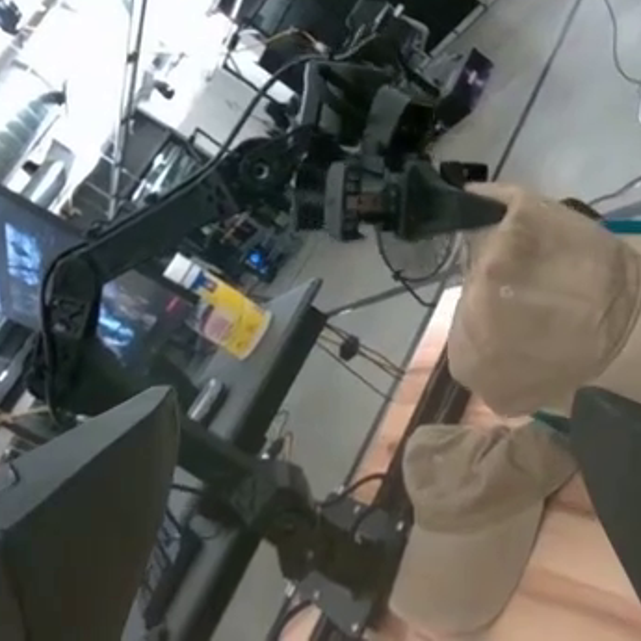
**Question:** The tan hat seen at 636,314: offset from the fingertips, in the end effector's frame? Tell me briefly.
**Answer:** Shift 0.191 meters right, 0.084 meters down and 0.269 meters forward.

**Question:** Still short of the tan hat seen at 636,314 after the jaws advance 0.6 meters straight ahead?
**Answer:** no

